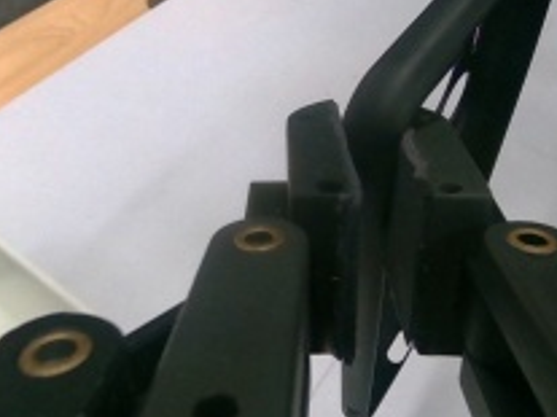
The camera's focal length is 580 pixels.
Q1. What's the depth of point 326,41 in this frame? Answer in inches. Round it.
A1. ~20 in

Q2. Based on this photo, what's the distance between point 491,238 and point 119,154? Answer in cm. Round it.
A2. ~36 cm

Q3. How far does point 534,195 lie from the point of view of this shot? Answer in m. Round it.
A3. ~0.41 m

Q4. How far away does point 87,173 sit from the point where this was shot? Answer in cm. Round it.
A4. ~40 cm

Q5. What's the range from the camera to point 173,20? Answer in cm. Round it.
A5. ~51 cm

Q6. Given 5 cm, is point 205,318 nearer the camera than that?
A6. Nope

